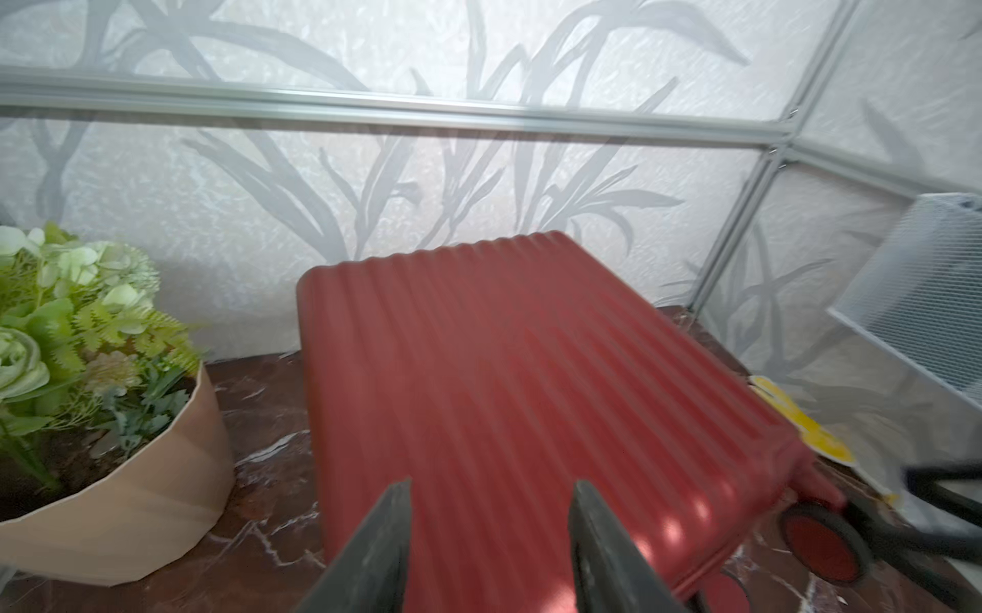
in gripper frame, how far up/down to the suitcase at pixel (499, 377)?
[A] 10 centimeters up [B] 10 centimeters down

B

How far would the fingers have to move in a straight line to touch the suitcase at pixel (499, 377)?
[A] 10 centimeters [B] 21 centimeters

B

